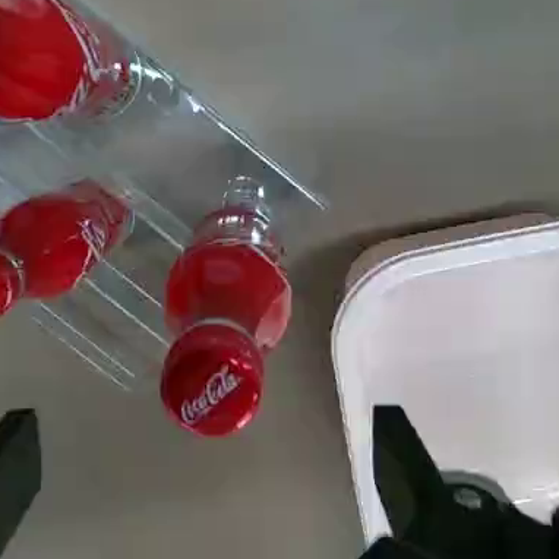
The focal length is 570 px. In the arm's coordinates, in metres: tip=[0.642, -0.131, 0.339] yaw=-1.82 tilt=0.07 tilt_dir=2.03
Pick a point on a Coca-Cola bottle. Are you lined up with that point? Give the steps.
Coca-Cola bottle: pixel (50, 239)
Going straight down, the gripper lands at: (210, 410)
Offset right in the image: about -0.088 m
Offset up in the image: about 0.023 m
Image right, in the arm's axes = (cos(yaw), sin(yaw)) = (cos(-1.82), sin(-1.82)) = (-0.247, -0.969)
Image up, in the arm's axes = (-sin(yaw), cos(yaw)) = (0.969, -0.247)
Move = offset right * image right + offset up * image up = -0.088 * (-0.247, -0.969) + 0.023 * (0.969, -0.247) = (0.044, 0.080) m
New position = tip + move = (0.642, -0.131) + (0.044, 0.080) = (0.686, -0.051) m
Length of the move = sqrt(0.044^2 + 0.080^2) = 0.091 m
Lined up (within 0.02 m)? 0.091 >= 0.02, so no
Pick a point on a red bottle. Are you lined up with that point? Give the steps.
Red bottle: pixel (10, 44)
Going straight down, the gripper lands at: (210, 410)
Offset right in the image: about -0.066 m
Offset up in the image: about 0.103 m
Image right, in the arm's axes = (cos(yaw), sin(yaw)) = (cos(-1.82), sin(-1.82)) = (-0.247, -0.969)
Image up, in the arm's axes = (-sin(yaw), cos(yaw)) = (0.969, -0.247)
Move = offset right * image right + offset up * image up = -0.066 * (-0.247, -0.969) + 0.103 * (0.969, -0.247) = (0.116, 0.039) m
New position = tip + move = (0.642, -0.131) + (0.116, 0.039) = (0.758, -0.092) m
Length of the move = sqrt(0.116^2 + 0.039^2) = 0.122 m
Lined up (within 0.02 m)? 0.122 >= 0.02, so no
